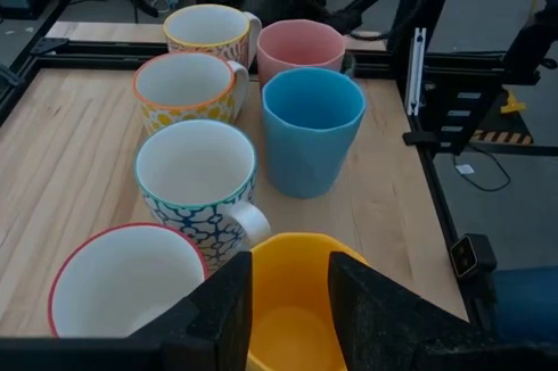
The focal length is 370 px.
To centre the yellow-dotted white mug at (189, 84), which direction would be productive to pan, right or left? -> left
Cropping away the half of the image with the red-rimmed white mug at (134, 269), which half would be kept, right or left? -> right
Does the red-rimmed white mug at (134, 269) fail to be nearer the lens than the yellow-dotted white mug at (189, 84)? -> no
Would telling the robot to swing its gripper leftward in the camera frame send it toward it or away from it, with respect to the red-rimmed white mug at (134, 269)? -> toward it
